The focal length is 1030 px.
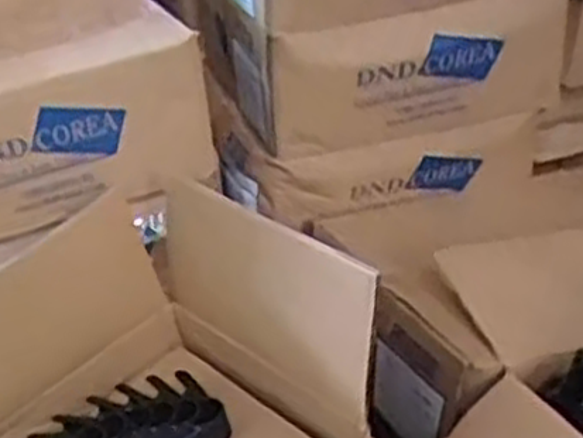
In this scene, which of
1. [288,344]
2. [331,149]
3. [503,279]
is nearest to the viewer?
[288,344]

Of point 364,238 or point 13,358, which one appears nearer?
point 13,358

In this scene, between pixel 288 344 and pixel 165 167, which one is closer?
pixel 288 344

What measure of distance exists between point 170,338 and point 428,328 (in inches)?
10.07

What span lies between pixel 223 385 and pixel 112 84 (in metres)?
0.298

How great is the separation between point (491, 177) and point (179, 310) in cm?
38.8

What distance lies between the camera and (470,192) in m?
1.173

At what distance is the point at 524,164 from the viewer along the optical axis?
1178mm

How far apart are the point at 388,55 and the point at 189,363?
1.187ft

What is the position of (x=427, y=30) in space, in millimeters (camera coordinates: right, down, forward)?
(131, -184, 1061)

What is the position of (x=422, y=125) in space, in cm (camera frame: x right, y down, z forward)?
(13.3, -9.5, 109.8)

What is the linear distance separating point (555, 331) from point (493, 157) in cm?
23.0

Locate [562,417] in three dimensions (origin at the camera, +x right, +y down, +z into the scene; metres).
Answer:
(0.210, 0.155, 0.819)

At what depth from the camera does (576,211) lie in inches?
48.32

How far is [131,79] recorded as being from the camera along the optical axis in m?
0.943

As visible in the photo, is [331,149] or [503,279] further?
[331,149]

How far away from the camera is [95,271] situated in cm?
96.1

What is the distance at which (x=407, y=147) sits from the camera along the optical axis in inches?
43.30

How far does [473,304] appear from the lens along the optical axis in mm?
987

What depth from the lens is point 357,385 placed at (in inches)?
31.72

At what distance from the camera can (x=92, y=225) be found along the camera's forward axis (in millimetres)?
948

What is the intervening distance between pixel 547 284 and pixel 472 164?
0.679 ft

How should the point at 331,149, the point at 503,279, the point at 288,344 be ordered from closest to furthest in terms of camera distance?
the point at 288,344
the point at 503,279
the point at 331,149
